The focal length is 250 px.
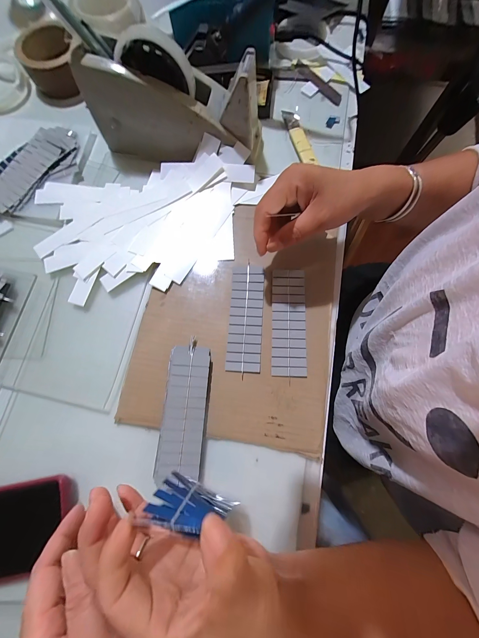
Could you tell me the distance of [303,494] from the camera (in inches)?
10.18

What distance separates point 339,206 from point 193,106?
0.712 ft

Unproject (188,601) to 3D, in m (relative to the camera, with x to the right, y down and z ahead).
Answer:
(-0.029, 0.163, 0.142)

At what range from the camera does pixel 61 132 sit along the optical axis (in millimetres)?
356

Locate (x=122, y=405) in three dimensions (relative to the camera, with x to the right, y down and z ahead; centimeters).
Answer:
(-12.9, 9.5, 27.2)

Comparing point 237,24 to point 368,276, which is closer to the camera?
point 237,24

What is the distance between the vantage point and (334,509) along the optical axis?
684 mm

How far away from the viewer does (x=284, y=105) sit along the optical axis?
0.37m

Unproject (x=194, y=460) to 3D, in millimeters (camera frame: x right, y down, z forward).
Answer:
(-45, 142, 247)

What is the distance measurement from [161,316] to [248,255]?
0.427 feet

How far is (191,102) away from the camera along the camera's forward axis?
0.28m

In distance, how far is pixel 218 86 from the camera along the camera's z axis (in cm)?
30.6

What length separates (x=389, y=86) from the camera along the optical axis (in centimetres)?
65.5

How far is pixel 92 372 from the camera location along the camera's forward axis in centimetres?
28.7

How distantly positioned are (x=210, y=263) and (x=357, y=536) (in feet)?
2.51

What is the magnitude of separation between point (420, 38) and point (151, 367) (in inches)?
36.65

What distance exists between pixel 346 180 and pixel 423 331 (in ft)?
0.50

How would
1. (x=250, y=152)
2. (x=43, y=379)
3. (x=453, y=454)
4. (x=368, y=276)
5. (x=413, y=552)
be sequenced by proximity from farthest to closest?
(x=368, y=276), (x=250, y=152), (x=43, y=379), (x=413, y=552), (x=453, y=454)

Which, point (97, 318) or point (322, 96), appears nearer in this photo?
point (97, 318)

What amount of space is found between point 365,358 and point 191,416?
216mm

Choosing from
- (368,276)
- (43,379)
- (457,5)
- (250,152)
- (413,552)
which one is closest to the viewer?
(413,552)

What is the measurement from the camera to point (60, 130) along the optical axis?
0.36 meters

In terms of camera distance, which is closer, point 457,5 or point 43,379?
point 43,379
